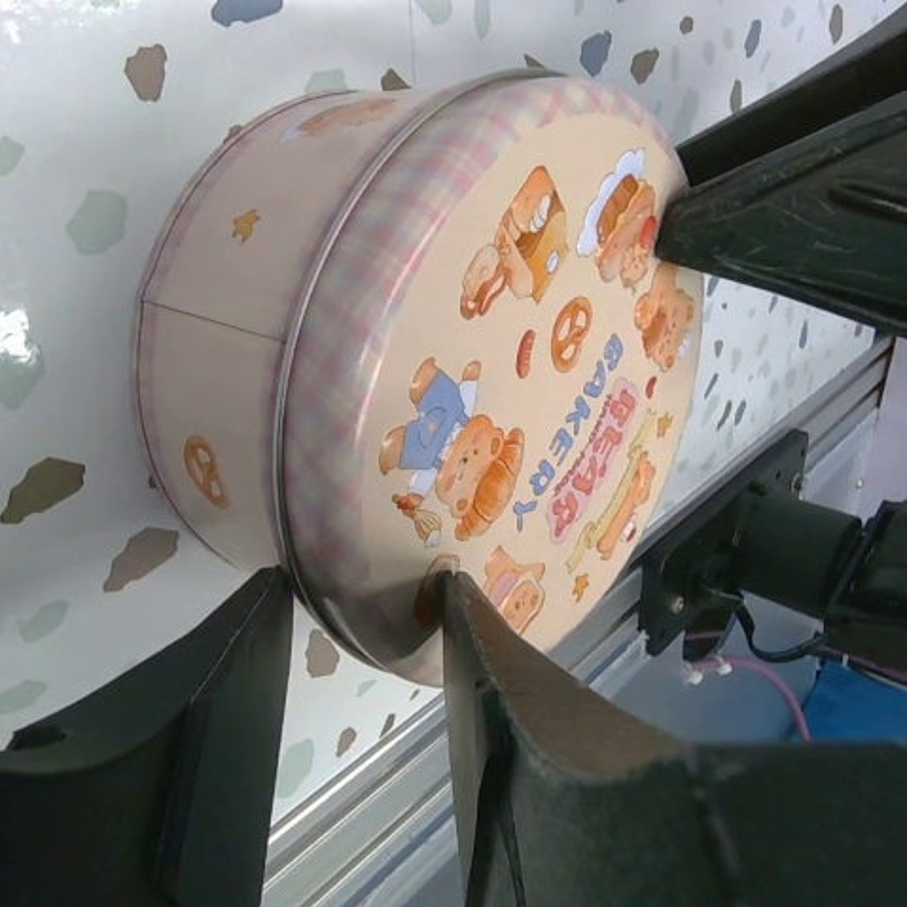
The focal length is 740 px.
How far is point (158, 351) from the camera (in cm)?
14.4
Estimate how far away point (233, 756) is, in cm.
9.4
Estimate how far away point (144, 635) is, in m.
0.185
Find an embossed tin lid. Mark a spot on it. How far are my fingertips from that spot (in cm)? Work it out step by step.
Where the fingertips would meet: at (363, 582), depth ~ 14.8 cm
Embossed tin lid: at (491, 360), depth ~ 13.5 cm
Forward = object depth - fingertip depth = 13.5 - 14.8 = -1.3 cm
Right of the fingertips ~ 2.4 cm
Down from the fingertips ~ -4.3 cm
Straight-line distance = sqrt(forward**2 + right**2 + down**2) = sqrt((-1.3)**2 + 2.4**2 + (-4.3)**2) = 5.1 cm
